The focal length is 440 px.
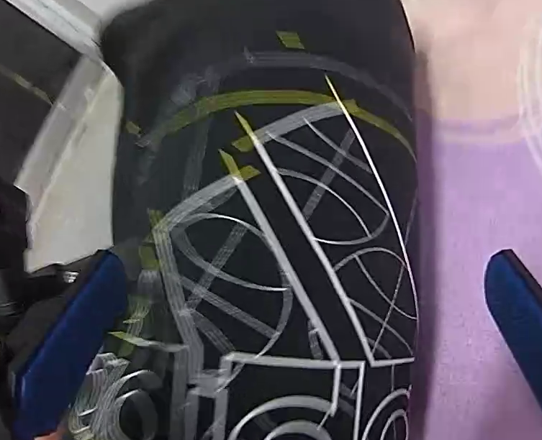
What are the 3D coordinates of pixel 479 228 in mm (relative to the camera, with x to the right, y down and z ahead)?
(80, 6, 159)

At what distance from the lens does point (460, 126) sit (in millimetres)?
183

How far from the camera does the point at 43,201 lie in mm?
1073

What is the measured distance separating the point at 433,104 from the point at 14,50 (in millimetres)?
1181

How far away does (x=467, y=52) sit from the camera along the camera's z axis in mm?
195

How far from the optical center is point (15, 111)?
102.6 cm

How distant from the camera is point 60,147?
109.7cm

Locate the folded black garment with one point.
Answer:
[267,236]

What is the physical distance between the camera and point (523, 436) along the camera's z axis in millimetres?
115

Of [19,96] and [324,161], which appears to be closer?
[324,161]

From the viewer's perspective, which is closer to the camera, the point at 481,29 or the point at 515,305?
the point at 515,305

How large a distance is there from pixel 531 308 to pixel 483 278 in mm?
70

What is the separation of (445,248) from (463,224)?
0.012m

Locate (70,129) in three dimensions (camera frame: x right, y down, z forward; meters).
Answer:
(-0.551, -0.227, 1.106)

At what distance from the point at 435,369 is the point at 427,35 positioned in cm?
17.7

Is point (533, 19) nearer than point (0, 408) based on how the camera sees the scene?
No

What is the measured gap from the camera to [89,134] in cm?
108.7

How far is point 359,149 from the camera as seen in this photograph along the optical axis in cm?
14.7
